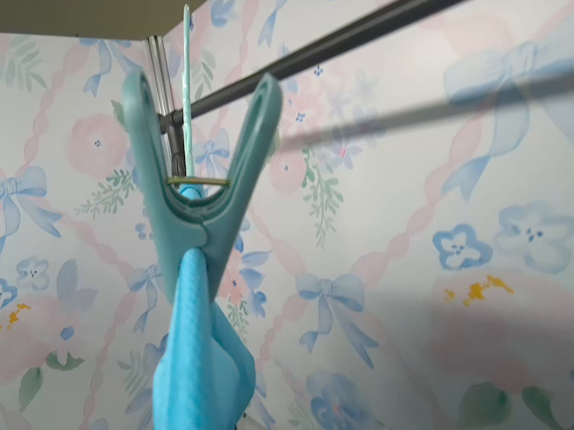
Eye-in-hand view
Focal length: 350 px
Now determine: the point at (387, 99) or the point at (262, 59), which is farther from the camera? The point at (262, 59).
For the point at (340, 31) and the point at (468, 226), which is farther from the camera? The point at (468, 226).
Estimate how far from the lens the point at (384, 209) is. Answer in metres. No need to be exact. Maybe 0.58 metres.
